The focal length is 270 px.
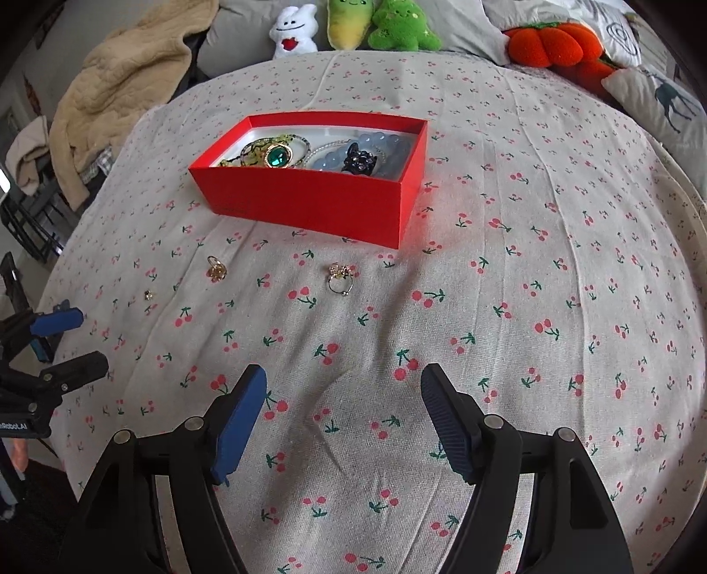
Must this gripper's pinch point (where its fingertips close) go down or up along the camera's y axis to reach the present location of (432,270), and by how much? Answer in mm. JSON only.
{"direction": "up", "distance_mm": 53}

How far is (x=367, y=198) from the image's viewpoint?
15.0cm

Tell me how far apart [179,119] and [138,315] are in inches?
19.40

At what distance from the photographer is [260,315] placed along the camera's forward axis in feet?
0.55

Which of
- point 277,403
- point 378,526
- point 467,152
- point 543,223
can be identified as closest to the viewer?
point 378,526

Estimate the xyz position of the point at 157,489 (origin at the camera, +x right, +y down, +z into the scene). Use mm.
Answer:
(-117, 119, 105)

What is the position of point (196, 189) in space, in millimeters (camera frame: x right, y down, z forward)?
(-162, -118, 245)

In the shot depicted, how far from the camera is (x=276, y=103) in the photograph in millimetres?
337

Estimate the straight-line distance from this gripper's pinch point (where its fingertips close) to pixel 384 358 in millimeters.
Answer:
23

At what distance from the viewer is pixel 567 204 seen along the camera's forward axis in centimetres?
17.3

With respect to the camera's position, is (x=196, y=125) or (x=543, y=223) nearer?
(x=543, y=223)

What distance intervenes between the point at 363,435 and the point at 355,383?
0.03 metres

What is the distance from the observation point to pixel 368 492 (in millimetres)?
100

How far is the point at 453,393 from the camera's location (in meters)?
0.09

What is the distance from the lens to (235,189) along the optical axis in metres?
0.19

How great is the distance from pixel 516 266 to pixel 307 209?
147 mm

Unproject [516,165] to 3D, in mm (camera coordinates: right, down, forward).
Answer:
(163, -128, 200)

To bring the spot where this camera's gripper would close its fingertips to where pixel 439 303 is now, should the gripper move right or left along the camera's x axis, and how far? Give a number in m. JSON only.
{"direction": "right", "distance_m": 0.053}

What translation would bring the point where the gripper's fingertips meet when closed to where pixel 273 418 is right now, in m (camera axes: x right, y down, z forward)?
(-0.039, 0.027, 0.001)

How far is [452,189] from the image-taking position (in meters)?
0.20

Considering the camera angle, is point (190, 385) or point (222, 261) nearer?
point (190, 385)

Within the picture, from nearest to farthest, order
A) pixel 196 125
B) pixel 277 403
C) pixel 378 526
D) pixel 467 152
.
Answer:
pixel 378 526, pixel 277 403, pixel 467 152, pixel 196 125

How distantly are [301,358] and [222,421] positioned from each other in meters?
0.08

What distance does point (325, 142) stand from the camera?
198 mm

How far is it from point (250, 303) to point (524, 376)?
0.571 feet

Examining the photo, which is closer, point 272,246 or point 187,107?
point 272,246

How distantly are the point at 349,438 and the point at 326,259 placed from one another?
0.11 m
